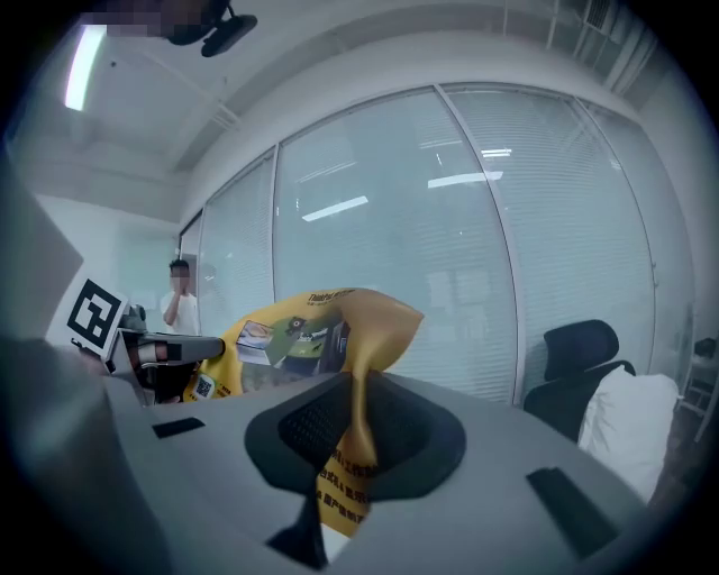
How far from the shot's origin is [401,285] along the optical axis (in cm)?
61.4

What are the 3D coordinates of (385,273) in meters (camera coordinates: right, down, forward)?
(0.094, -0.053, 0.636)

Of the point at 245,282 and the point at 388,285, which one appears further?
the point at 245,282

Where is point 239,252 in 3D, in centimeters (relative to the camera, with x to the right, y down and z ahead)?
(-78.6, -22.9, 95.4)

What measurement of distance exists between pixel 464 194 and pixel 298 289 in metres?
0.811

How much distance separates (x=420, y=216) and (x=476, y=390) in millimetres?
690

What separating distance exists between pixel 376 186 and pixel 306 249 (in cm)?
42.4

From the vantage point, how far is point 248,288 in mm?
901

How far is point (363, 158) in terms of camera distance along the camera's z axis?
2.246 ft

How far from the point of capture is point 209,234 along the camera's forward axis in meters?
1.155

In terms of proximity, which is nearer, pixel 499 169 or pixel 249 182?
pixel 499 169

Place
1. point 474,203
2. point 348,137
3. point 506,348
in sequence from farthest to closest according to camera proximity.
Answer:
1. point 348,137
2. point 474,203
3. point 506,348

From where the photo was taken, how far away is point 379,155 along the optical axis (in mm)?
659

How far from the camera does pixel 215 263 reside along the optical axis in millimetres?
1078

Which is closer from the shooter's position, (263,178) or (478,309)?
(478,309)

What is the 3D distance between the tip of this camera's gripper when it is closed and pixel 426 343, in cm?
55.0

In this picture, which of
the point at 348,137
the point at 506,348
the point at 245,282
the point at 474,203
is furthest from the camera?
the point at 245,282

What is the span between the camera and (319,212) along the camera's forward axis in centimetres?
74.8

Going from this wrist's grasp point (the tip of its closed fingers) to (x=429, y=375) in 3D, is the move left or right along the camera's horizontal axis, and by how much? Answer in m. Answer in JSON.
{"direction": "right", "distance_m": 0.261}

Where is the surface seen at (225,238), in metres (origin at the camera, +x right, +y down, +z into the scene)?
(-1.011, -0.364, 1.041)

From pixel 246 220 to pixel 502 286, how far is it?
139.7 cm

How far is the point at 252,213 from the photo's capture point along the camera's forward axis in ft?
3.061

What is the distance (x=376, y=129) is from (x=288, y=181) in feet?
1.823

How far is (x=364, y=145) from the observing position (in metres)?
0.686

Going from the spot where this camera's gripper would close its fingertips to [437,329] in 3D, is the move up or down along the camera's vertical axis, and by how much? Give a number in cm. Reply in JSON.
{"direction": "down", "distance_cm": 9.8}

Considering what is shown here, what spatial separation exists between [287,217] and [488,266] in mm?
939

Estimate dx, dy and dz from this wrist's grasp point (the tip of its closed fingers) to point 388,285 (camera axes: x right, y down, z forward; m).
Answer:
(0.109, -0.059, 0.525)
